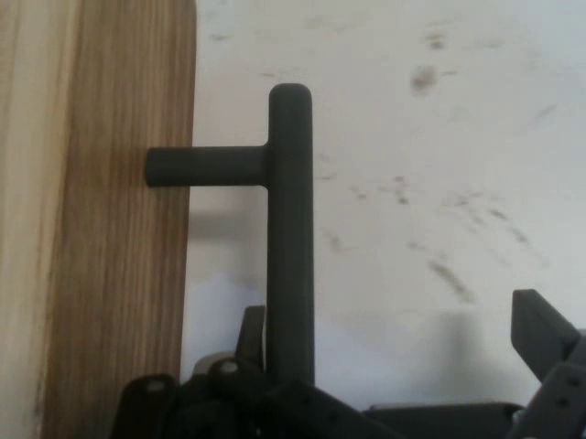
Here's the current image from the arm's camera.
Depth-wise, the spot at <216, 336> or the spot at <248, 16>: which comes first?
spot at <216, 336>
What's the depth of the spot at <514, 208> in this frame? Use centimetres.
23.8
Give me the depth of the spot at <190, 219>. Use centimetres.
25.0
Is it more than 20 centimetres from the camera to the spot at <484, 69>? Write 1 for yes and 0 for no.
1
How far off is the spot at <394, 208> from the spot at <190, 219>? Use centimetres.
9.1
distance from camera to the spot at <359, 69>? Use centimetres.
26.0
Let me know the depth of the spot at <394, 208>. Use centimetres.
24.3
